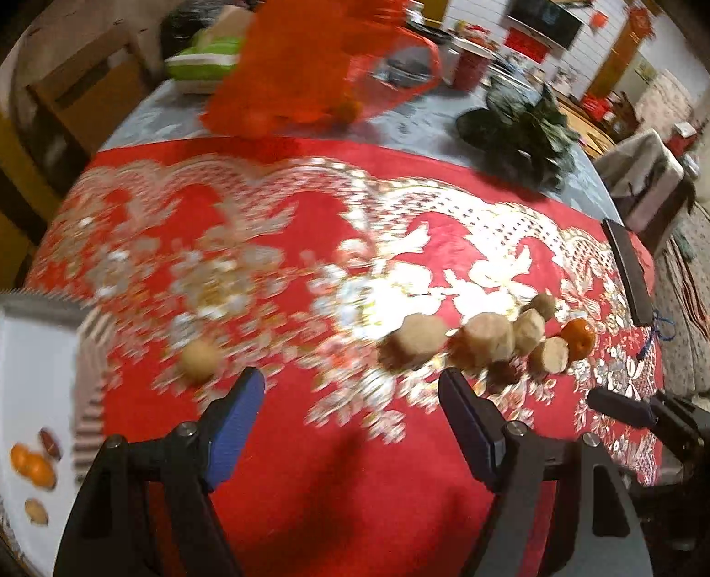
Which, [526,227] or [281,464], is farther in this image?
[526,227]

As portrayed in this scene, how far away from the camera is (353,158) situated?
0.24 meters

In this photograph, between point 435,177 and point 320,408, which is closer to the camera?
point 320,408

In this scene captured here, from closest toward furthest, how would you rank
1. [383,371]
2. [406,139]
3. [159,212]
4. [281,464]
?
[281,464] → [383,371] → [159,212] → [406,139]

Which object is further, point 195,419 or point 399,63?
point 399,63

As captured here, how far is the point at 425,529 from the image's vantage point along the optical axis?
5.04 inches

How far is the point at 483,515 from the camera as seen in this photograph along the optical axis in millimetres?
133

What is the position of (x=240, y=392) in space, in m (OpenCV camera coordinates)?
(-0.043, 0.038, 0.093)

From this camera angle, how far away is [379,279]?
19.7 centimetres

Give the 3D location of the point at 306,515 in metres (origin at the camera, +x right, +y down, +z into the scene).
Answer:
(-0.029, 0.136, 0.126)

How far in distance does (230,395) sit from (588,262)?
36.1 cm

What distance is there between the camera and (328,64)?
15.6cm

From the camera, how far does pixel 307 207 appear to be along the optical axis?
215 millimetres

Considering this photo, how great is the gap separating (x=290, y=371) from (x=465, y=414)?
111 mm

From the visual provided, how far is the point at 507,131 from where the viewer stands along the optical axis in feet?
0.87

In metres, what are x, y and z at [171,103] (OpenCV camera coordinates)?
(-0.271, -0.279, 0.282)

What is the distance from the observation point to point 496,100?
234 millimetres

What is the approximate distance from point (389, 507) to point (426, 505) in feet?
0.08

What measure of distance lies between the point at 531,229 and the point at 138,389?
1.210ft

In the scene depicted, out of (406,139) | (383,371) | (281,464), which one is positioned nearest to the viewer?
(281,464)

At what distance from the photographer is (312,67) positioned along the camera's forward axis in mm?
163

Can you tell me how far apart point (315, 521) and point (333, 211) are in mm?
221

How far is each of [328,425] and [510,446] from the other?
0.11m
